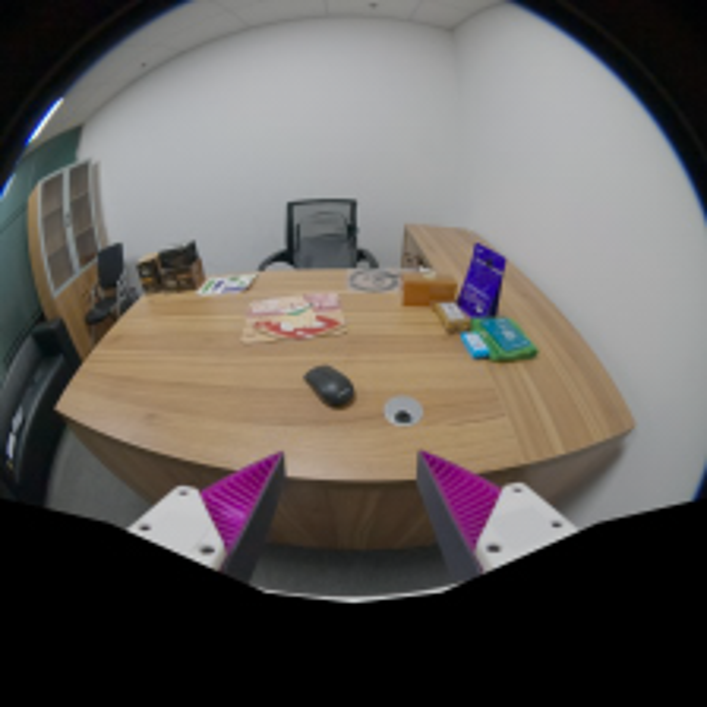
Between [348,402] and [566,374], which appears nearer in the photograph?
[348,402]

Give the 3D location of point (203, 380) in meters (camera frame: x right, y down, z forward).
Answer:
(-0.320, 0.060, 0.524)

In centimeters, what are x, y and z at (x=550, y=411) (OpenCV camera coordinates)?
(41.3, 12.5, 46.1)

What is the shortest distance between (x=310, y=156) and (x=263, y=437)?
6.177ft

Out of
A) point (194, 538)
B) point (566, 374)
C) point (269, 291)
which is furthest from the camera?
point (269, 291)

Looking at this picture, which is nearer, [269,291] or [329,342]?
[329,342]

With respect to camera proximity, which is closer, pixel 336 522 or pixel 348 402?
pixel 348 402

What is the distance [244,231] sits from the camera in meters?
1.874

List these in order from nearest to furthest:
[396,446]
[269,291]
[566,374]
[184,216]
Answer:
[396,446] < [566,374] < [269,291] < [184,216]

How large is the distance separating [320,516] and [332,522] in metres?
0.054

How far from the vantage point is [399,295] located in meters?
0.807

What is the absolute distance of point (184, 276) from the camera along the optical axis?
811 millimetres

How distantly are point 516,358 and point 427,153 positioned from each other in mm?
1724

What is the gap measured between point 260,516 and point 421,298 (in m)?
0.716

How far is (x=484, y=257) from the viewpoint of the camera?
2.125 feet

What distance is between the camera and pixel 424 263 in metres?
1.120

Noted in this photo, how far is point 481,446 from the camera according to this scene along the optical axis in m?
0.416

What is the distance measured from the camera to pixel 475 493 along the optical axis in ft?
0.338

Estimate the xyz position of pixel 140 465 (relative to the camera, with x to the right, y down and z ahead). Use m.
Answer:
(-0.494, 0.262, 0.447)

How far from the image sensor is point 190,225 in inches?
70.01

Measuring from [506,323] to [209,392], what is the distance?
724 mm

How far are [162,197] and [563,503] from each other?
3.156 metres

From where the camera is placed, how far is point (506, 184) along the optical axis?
1064 millimetres
